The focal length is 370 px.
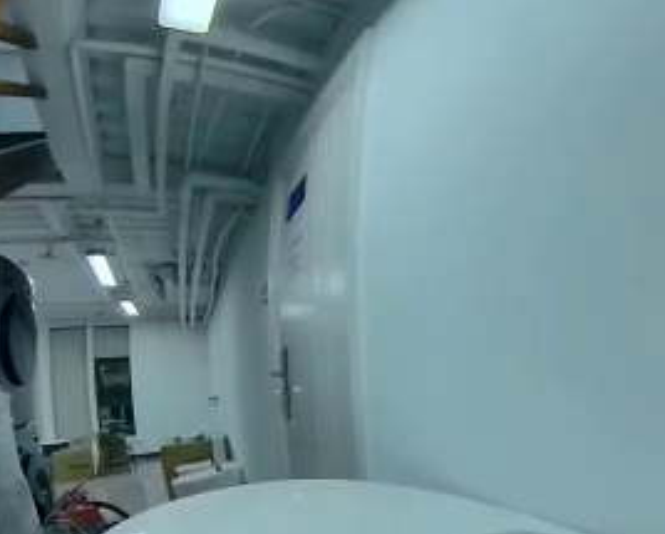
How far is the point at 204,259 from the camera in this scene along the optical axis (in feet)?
12.014

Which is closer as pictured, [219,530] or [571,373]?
[571,373]

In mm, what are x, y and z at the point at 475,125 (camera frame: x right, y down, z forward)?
(236, -271, 683)

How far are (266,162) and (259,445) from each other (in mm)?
1738

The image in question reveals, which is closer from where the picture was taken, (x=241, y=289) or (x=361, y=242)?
(x=361, y=242)

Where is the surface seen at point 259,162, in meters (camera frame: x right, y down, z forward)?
(-0.456, -0.632, 2.558)

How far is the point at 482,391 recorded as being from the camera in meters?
0.548

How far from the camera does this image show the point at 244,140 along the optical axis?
2.440 meters

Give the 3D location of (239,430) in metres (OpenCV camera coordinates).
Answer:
(-0.885, 1.342, 3.282)

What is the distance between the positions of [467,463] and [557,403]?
0.229 meters

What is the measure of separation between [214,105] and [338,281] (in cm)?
137.6

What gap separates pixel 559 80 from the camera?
1.676 ft

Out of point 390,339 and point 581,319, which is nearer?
point 581,319

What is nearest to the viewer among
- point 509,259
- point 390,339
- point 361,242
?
point 509,259

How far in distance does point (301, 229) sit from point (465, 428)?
1.197m

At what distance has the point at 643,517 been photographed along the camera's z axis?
0.249 metres

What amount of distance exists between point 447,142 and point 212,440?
4019 millimetres

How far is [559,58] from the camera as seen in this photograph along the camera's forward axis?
1.704ft

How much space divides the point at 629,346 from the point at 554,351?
0.113 metres

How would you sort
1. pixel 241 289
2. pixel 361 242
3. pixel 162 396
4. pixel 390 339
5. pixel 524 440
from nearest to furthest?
pixel 524 440, pixel 390 339, pixel 361 242, pixel 241 289, pixel 162 396

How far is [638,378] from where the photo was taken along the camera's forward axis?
1.003 ft

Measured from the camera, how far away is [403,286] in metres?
0.827

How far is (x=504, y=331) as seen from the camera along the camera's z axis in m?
0.524
